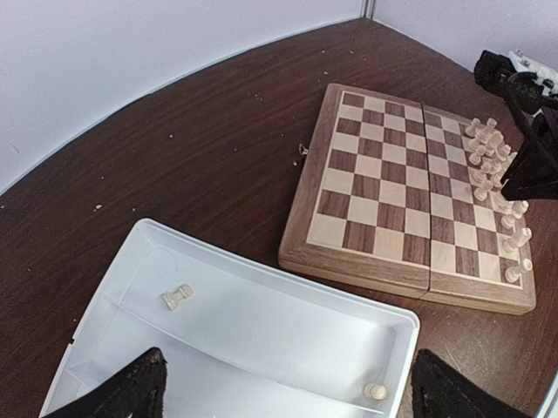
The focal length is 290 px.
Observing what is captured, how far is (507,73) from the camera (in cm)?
14.1

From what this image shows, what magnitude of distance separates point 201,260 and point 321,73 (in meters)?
0.37

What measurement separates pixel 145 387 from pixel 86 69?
1.579 ft

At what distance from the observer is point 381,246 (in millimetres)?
265

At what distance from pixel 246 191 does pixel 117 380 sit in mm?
273

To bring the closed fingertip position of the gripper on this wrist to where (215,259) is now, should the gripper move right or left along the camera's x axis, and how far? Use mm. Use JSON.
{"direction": "left", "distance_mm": 66}

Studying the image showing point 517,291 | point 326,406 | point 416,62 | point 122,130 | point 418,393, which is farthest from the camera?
point 416,62

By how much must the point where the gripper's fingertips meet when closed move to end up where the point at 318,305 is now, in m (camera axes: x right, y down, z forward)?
(0.028, 0.026, 0.162)

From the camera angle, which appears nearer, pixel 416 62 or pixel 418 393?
pixel 418 393

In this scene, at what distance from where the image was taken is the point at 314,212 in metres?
0.28

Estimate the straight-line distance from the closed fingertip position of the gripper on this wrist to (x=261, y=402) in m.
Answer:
0.16

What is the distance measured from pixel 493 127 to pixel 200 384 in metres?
0.47

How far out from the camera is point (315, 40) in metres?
0.54

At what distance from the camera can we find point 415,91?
448 millimetres

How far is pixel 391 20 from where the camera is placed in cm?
64.5

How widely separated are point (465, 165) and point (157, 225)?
14.32 inches

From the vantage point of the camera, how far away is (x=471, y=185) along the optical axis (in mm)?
307

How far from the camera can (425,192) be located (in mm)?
300

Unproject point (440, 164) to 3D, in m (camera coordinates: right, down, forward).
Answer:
(0.189, -0.066, 0.322)

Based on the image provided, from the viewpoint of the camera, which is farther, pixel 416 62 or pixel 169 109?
pixel 416 62

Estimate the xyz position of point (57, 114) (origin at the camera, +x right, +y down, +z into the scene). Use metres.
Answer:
(-0.373, -0.169, 0.359)

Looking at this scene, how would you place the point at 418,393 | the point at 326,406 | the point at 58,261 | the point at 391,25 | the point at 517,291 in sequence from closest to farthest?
the point at 418,393 → the point at 326,406 → the point at 517,291 → the point at 58,261 → the point at 391,25

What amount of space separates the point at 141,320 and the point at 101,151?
10.43 inches

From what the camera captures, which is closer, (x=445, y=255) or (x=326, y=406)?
(x=326, y=406)

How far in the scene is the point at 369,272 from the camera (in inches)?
9.91

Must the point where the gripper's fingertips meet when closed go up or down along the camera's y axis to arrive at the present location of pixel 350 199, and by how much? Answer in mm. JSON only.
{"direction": "up", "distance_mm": 71}

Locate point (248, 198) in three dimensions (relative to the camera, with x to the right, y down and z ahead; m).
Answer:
(-0.043, -0.022, 0.322)
